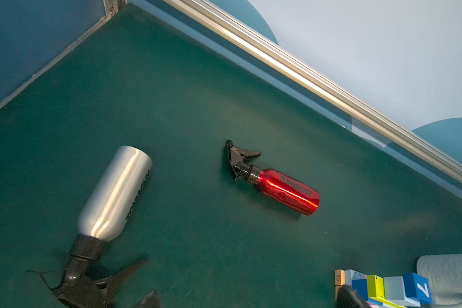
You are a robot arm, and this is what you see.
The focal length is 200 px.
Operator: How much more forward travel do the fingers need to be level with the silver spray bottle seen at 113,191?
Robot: 147 millimeters
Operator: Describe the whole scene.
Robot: Two spray bottles, one silver and one red, both with black spray heads, are on a dark green surface. Some blue, yellow and white block-like items sit in the lower right corner beside a pale rounded object. A metal strip runs along the far edge, with a white and blue area beyond it.
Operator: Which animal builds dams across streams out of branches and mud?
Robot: Beavers build dams out of branches and mud.
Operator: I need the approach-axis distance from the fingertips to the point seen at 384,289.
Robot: 137 millimeters
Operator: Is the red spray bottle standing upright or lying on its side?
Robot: Lying on its side
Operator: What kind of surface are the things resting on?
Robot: They are resting on a flat, dark green surface.
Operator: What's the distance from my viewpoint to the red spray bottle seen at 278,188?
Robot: 338 millimeters
